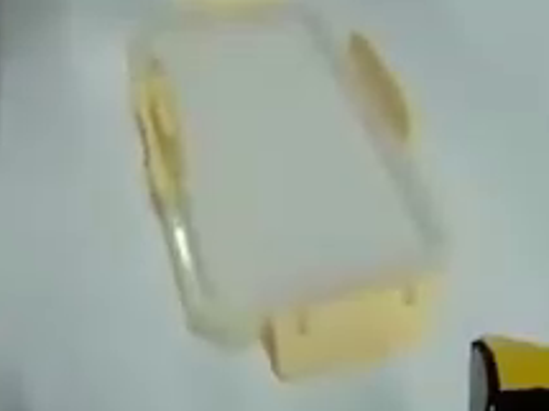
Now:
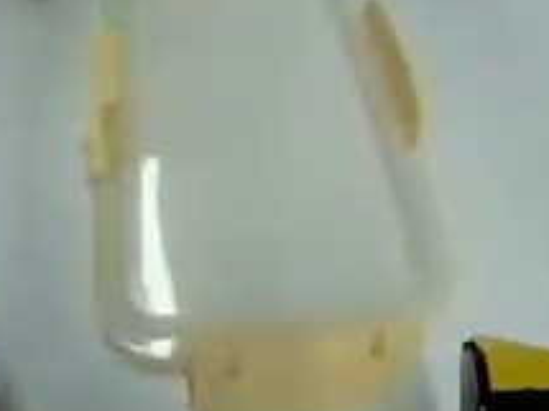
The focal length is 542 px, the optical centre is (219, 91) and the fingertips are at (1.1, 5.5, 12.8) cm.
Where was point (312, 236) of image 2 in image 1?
[338, 221]
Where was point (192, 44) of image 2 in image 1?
[212, 84]
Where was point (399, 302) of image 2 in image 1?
[410, 262]
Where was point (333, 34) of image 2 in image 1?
[323, 65]
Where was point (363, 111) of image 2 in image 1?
[361, 122]
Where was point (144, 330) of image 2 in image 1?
[221, 311]
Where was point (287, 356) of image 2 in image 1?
[342, 312]
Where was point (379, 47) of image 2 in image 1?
[368, 72]
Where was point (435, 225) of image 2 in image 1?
[431, 201]
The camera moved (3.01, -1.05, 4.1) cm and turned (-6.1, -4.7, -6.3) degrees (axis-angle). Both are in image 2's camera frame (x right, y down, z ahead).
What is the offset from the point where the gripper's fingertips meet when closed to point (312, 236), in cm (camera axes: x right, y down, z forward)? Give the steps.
Match in image 1: (338, 221)
Lens distortion: small
Without the rotation = (338, 221) rotated by (6.1, 4.7, 6.3) degrees = (371, 178)
Parallax in x = 371 - 312 = 59 px
Pixels from centre = 371 - 219 = 152 px
Depth = (focal length · move right - pixels from centre · move ahead) / parallax = (542 · 3.01 - 152 · 4.1) / 59 = (1631.42 - 623.2) / 59 = 1008.22 / 59 = 17.1 cm
Right of the camera = (x - centre x) · depth / focal length = (312 - 219) · 17.1 / 542 = 2.9 cm
Down from the camera = (y - centre y) · depth / focal length = (236 - 91) · 17.1 / 542 = 4.6 cm
From the fingertips = (right, down, depth) - fingertips = (2.9, 4.6, 17.1) - (1.1, 5.5, 12.8) = (1.8, -0.9, 4.3) cm
If I closed now, would that point be between the fingertips? no
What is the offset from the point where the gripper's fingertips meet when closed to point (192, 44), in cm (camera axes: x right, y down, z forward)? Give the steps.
Match in image 1: (212, 84)
Lens distortion: small
Without the rotation = (212, 84) rotated by (6.1, 4.7, 6.3) degrees = (261, 28)
Parallax in x = 261 - 192 = 69 px
Pixels from centre = 261 - 219 = 42 px
Depth = (focal length · move right - pixels from centre · move ahead) / parallax = (542 · 3.01 - 42 · 4.1) / 69 = (1631.42 - 172.2) / 69 = 1459.22 / 69 = 21.1 cm
Right of the camera = (x - centre x) · depth / focal length = (192 - 219) · 21.1 / 542 = -1.1 cm
Down from the camera = (y - centre y) · depth / focal length = (44 - 91) · 21.1 / 542 = -1.8 cm
From the fingertips = (right, down, depth) - fingertips = (-1.1, -1.8, 21.1) - (1.1, 5.5, 12.8) = (-2.2, -7.3, 8.3) cm
If I closed now, would that point be between the fingertips? no
